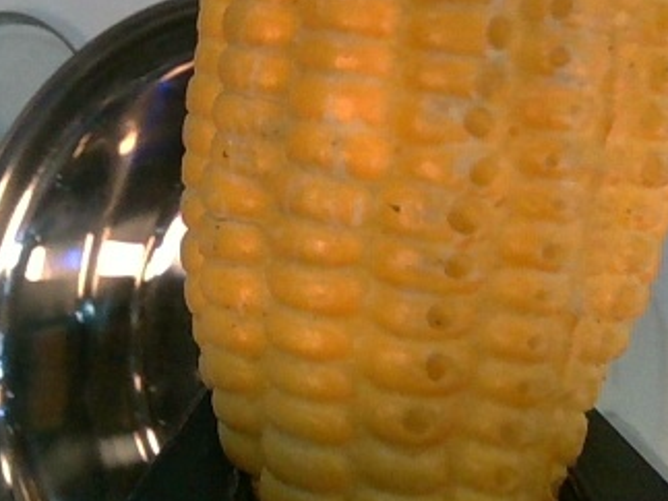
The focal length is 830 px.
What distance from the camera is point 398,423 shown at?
6.8cm

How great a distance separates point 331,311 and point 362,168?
0.47 inches

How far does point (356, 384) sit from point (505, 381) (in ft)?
0.040

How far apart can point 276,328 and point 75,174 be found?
267 mm

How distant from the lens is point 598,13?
6.3cm

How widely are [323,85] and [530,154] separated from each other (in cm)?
1.7

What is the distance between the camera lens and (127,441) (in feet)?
1.146

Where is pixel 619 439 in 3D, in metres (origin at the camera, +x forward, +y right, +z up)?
(0.076, 0.025, -0.017)

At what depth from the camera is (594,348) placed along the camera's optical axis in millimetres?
72

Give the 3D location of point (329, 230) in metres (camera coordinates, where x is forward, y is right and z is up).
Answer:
(0.066, 0.000, 0.002)

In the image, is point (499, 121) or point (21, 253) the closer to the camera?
point (499, 121)

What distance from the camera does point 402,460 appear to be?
69mm

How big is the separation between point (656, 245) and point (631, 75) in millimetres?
15

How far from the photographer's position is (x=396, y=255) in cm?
6.6

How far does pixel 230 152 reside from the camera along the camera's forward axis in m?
0.069

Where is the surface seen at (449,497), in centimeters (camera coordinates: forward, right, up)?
(7.1, 1.0, -2.0)

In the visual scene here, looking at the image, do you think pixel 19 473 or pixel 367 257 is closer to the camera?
pixel 367 257

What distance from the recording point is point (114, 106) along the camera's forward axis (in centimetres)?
30.2

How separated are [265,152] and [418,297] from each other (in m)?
0.017

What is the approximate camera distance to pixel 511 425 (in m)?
0.069
